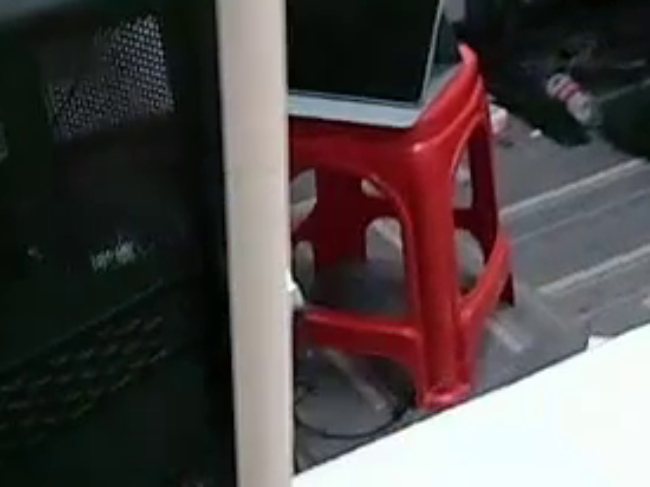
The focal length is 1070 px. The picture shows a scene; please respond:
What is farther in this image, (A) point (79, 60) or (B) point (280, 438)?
(A) point (79, 60)

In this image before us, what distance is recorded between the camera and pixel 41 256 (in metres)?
0.532

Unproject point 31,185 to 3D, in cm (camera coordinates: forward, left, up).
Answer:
(50.0, 13.6, 2.7)

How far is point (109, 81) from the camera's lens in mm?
479

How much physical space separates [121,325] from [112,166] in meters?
0.108

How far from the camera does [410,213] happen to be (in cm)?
102.5

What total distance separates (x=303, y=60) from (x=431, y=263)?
23.2 centimetres

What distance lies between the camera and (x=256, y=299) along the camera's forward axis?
113 millimetres

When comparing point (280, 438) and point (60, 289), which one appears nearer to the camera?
point (280, 438)

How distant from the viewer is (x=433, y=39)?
101.9 cm

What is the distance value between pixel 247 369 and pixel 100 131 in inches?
15.72

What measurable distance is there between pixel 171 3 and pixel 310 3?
0.618m

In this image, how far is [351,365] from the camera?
114.5 cm

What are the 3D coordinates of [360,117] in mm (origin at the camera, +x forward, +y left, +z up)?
(1006, -32, 116)

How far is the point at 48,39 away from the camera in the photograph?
447mm

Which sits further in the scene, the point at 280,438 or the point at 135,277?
the point at 135,277

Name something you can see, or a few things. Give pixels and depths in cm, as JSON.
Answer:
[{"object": "red stool", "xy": [433, 258], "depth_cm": 103.8}]

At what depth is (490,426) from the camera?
16.61 inches
